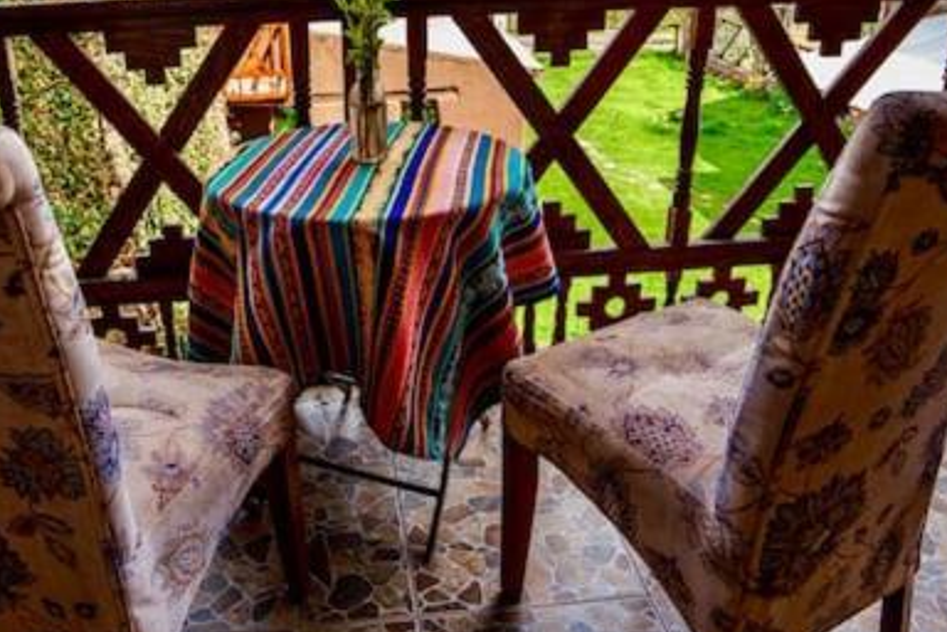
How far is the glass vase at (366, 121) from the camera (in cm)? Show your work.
Edges: (361, 71), (373, 162)
Real span: about 19.1 cm
Span in the image = sqrt((373 - 361)^2 + (162 - 71)^2) = 92 px
Focal length: about 790 px
Distance = focal length * real span / span in the image = 790 * 19.1 / 92 = 164.0 cm
